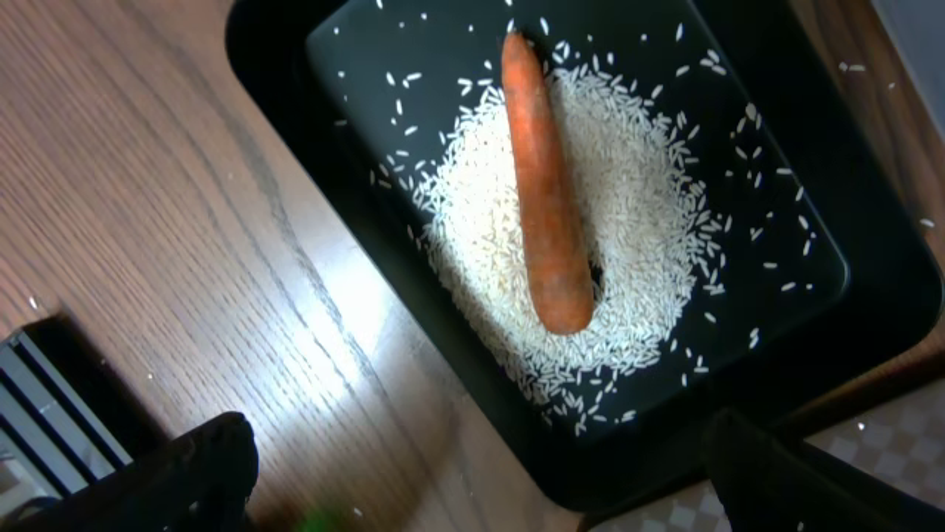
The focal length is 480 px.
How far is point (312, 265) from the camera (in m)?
0.25
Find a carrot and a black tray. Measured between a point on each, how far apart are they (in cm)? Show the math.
Carrot: pixel (552, 234), depth ≈ 21.0 cm
Black tray: pixel (842, 333), depth ≈ 21.8 cm
Difference in the image plane ≈ 14.2 cm
Depth difference = 21.8 − 21.0 = 0.8 cm
Straight-line distance = √(difference in the image plane² + depth difference²) = √(14.2² + 0.8²) = 14.2 cm
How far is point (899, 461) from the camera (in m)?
0.24
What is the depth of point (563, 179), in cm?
21.0
